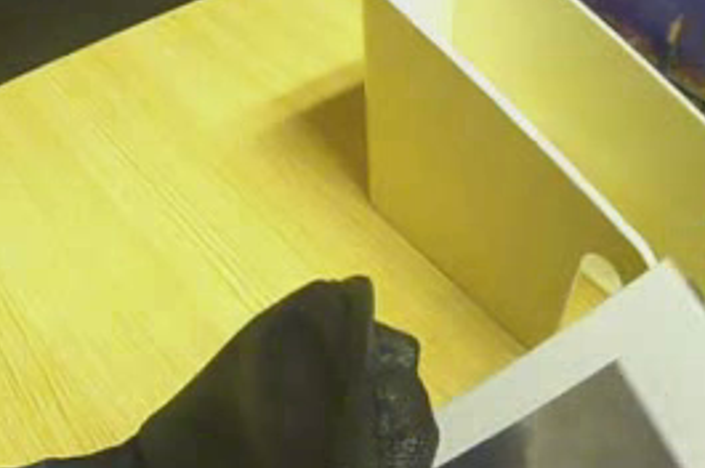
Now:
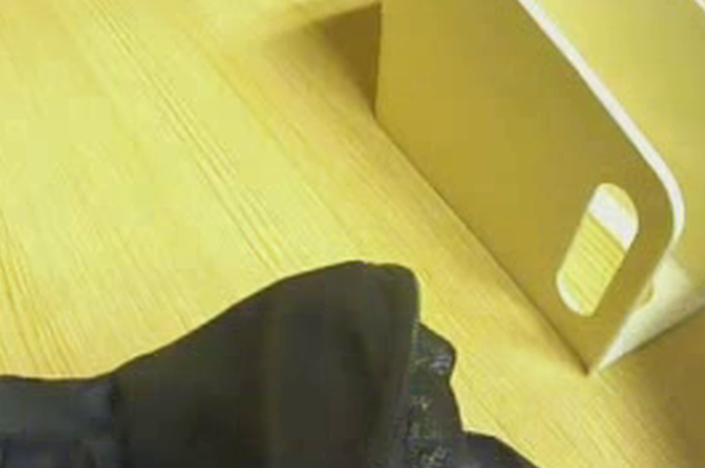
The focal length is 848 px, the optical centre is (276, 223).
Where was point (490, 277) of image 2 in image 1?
[493, 339]
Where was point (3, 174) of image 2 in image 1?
[32, 290]
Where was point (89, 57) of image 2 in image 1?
[91, 168]
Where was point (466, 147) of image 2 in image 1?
[458, 225]
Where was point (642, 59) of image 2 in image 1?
[607, 127]
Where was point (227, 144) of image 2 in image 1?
[236, 241]
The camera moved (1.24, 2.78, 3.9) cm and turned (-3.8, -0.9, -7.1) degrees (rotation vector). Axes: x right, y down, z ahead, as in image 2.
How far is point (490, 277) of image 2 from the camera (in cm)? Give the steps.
Same point in image 1: (493, 339)
Lens distortion: too large to triangulate
Depth by eye ~ 43.9 cm
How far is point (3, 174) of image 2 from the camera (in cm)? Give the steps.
Same point in image 1: (32, 290)
Lens distortion: too large to triangulate
Depth by eye ~ 48.0 cm
